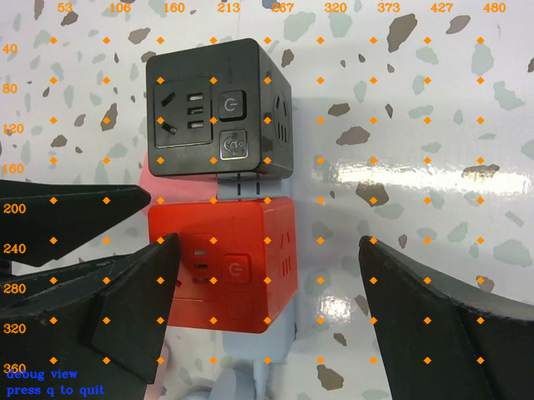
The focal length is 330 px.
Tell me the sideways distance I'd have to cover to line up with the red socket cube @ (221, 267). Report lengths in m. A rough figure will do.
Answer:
0.02 m to the left, roughly.
